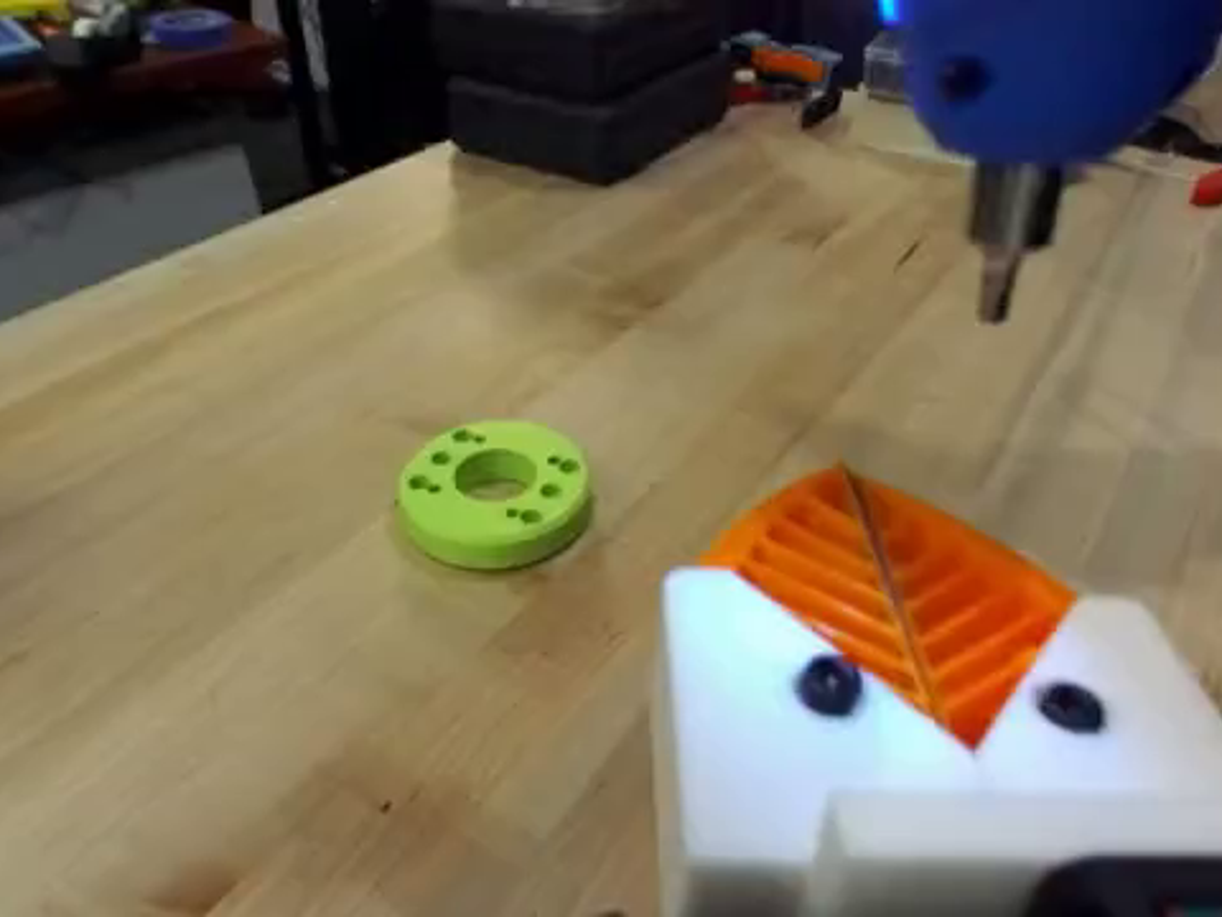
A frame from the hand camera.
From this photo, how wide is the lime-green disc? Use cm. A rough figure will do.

~9 cm

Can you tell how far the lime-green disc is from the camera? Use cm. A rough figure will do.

~45 cm

